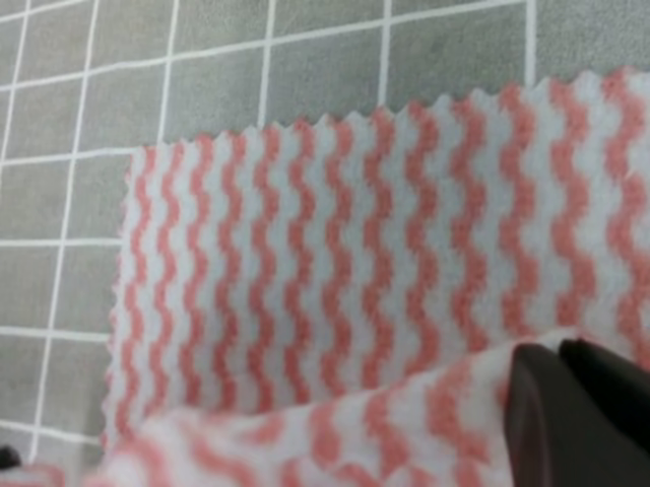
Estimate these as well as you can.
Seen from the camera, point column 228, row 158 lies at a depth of 23.2 cm.
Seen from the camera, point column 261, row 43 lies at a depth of 23.8 cm.
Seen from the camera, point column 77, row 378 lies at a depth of 25.0 cm.
